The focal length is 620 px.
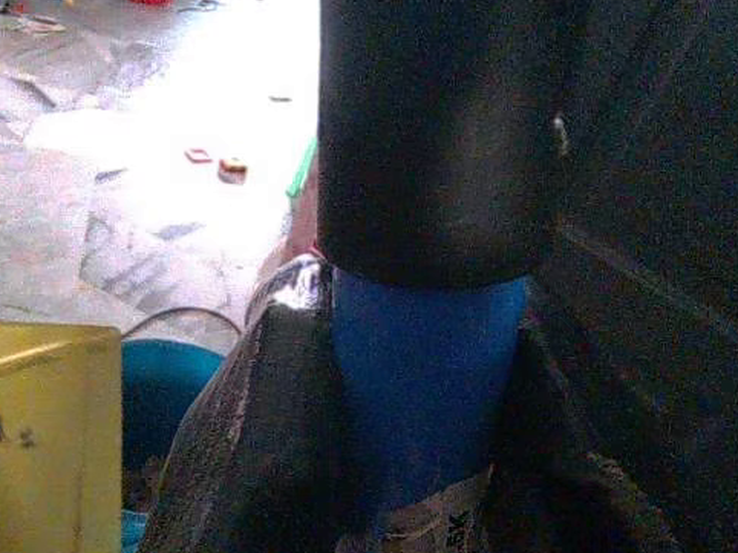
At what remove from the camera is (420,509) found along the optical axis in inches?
2.97

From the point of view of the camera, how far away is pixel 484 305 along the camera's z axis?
0.208 feet

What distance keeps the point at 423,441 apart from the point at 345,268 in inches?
0.85

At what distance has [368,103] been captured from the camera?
59 mm

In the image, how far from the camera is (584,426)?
6.4cm

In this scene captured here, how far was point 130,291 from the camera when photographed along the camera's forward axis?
1.241 metres

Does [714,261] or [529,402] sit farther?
[714,261]

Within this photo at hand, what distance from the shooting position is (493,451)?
0.245 feet

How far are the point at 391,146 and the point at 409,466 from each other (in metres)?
0.036

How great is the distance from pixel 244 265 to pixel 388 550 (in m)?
1.375

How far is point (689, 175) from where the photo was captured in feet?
1.828

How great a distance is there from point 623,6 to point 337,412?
58.7 cm

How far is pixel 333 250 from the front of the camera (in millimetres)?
65

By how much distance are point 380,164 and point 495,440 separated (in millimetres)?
36

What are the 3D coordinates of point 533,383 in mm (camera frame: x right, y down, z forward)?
(18, 12, 69)

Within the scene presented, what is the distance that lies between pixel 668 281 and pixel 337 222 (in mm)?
604

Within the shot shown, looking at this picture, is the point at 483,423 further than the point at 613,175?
No

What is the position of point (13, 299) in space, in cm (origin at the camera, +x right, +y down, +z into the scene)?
(-65.6, 4.3, 112.0)

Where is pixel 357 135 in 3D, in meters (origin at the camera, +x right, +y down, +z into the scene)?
(-0.001, -0.014, 0.060)

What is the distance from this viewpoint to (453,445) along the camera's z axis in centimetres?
7.1

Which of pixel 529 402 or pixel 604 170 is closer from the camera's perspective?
pixel 529 402
